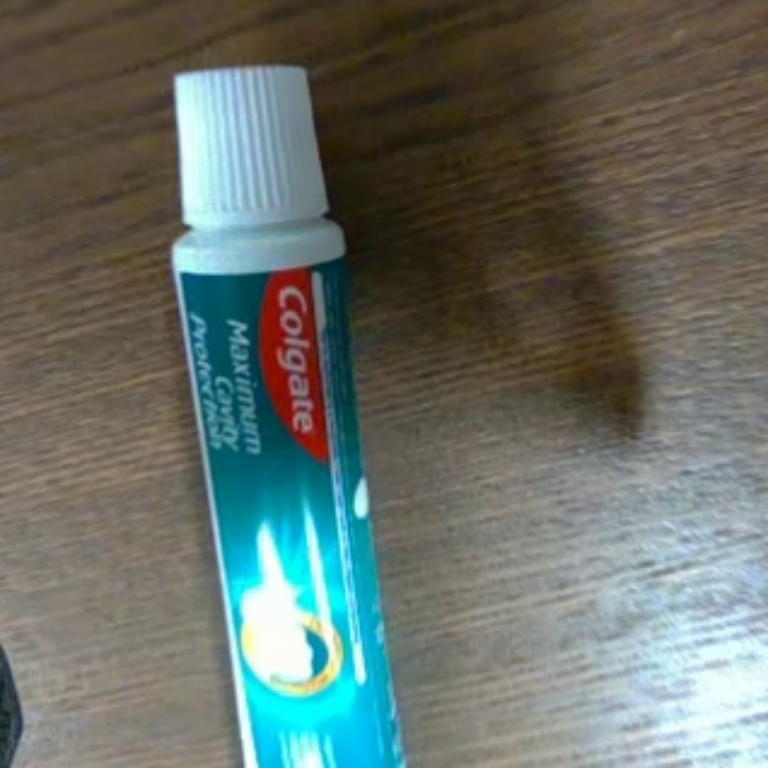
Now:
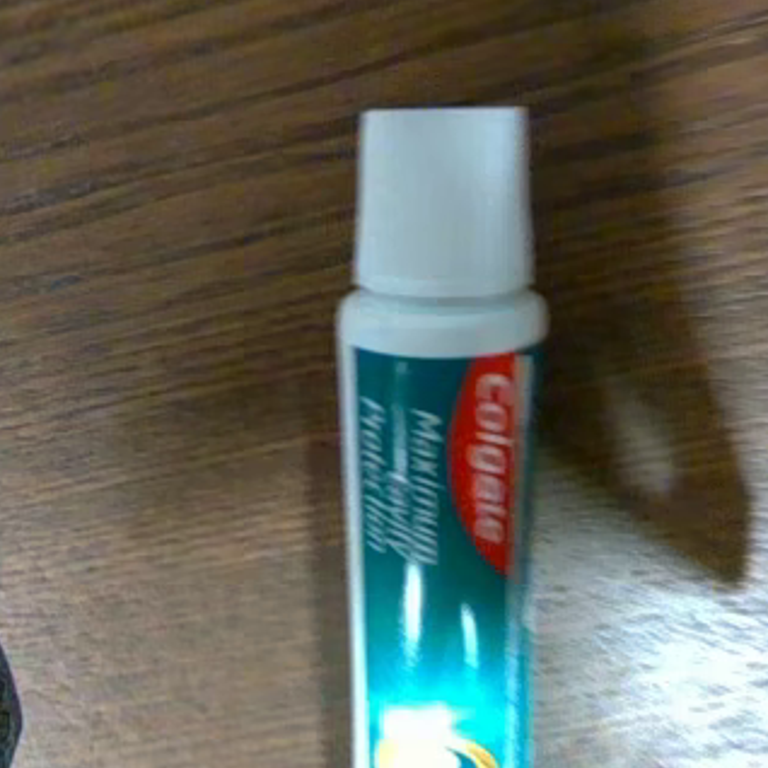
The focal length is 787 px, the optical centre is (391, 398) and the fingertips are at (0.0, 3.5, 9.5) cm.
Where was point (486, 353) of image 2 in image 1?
[282, 269]
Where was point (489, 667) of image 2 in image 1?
[321, 547]
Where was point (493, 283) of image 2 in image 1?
[289, 211]
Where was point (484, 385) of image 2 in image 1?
[283, 296]
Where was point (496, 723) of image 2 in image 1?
[333, 597]
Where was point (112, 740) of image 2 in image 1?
[33, 651]
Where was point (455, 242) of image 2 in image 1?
[254, 179]
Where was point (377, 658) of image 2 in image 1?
[228, 546]
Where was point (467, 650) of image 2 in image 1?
[308, 534]
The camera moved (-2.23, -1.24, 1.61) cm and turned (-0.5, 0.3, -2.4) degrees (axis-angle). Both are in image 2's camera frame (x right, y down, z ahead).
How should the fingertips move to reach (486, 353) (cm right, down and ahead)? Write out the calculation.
In image 1: (282, 269)
Lens distortion: small
With the camera's turn undone = (282, 269) rotated by (0.5, -0.3, 2.4) degrees = (283, 257)
Disparity in x = 283 - 486 = -203 px
Pixels from centre = 283 - 391 = -108 px
Depth = (focal length * move right - pixels from centre * move ahead) / disparity = (787 * (-2.23) - (-108) * 1.61) / (-203) = (-1755.01 - (-173.88)) / (-203) = -1581.13 / (-203) = 7.8 cm
Right of the camera = (x - centre x) * depth / focal length = (486 - 391) * 7.8 / 787 = 0.9 cm
Down from the camera = (y - centre y) * depth / focal length = (353 - 398) * 7.8 / 787 = -0.4 cm
From the fingertips = (right, down, depth) - fingertips = (0.9, -0.4, 7.8) - (0.0, 3.5, 9.5) = (0.9, -3.9, -1.7) cm
Between the fingers? no
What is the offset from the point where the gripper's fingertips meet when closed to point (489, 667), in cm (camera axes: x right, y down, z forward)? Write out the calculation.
In image 1: (321, 547)
Lens distortion: small
With the camera's turn undone = (321, 547) rotated by (0.5, -0.3, 2.4) degrees = (311, 537)
Disparity in x = 311 - 489 = -178 px
Pixels from centre = 311 - 391 = -80 px
Depth = (focal length * move right - pixels from centre * move ahead) / disparity = (787 * (-2.23) - (-80) * 1.61) / (-178) = (-1755.01 - (-128.8)) / (-178) = -1626.21 / (-178) = 9.1 cm
Right of the camera = (x - centre x) * depth / focal length = (489 - 391) * 9.1 / 787 = 1.1 cm
Down from the camera = (y - centre y) * depth / focal length = (667 - 398) * 9.1 / 787 = 3.1 cm
From the fingertips = (right, down, depth) - fingertips = (1.1, 3.1, 9.1) - (0.0, 3.5, 9.5) = (1.1, -0.4, -0.4) cm
Between the fingers? yes
